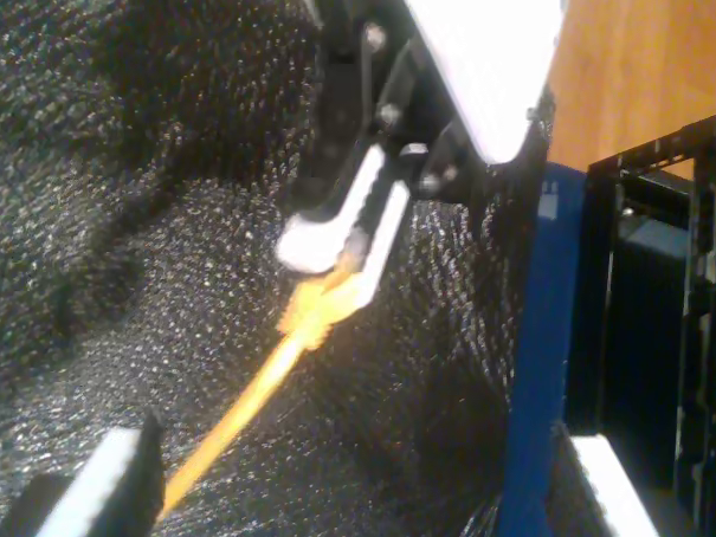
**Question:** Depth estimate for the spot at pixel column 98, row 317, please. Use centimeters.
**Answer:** approx. 47.1 centimeters

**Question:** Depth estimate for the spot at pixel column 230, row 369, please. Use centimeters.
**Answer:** approx. 50.3 centimeters

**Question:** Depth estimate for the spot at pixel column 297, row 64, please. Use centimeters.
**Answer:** approx. 54.5 centimeters

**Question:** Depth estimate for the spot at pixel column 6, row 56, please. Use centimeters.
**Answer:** approx. 46.3 centimeters

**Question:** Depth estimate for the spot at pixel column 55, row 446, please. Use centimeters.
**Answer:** approx. 45.1 centimeters

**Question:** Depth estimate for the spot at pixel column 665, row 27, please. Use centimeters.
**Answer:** approx. 174.0 centimeters

